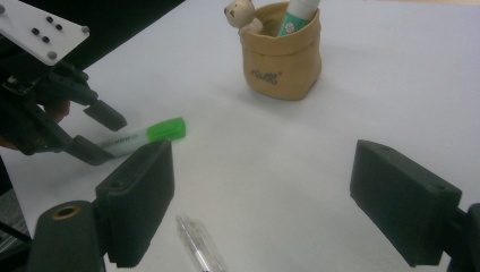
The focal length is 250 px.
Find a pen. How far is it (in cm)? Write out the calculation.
Position in the image: (198, 247)
Edge pixels: (187, 251), (211, 238)
Apparent size = sqrt((211 - 187)**2 + (251 - 238)**2) = 27 px
True size ~ 2.1 cm
Depth = focal length * true size / apparent size = 250 * 2.1 / 27 = 19.4 cm
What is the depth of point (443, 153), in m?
0.187
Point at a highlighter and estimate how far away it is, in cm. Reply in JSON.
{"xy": [147, 134], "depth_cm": 27.5}
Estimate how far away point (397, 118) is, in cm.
21.8
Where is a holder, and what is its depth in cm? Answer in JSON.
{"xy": [281, 56], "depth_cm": 22.5}
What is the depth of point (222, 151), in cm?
24.8
